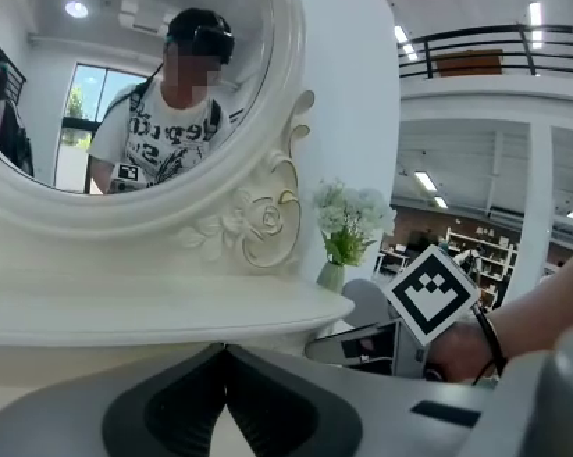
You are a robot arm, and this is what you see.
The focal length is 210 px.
How far off is the spot at pixel (x=317, y=90) from whoever took this picture? A rough figure will do.
Answer:
394 millimeters
Range to the spot at pixel (x=153, y=228)? A rough figure will do.
Answer:
207 millimeters
Which is at a greater distance from the camera, the spot at pixel (x=335, y=270) or the spot at pixel (x=323, y=354)?
Answer:
the spot at pixel (x=335, y=270)
Does the spot at pixel (x=248, y=168) fall at a range of less than 100 millimeters from the camera? Write 1 for yes and 0 for no.
Answer:
0
Depth estimate for the spot at pixel (x=235, y=284), please. A rough figure will do.
Answer:
297 millimeters
How far does the spot at pixel (x=299, y=118) lie from the point of view of this shot? A rough figure will do.
Answer:
329 millimeters
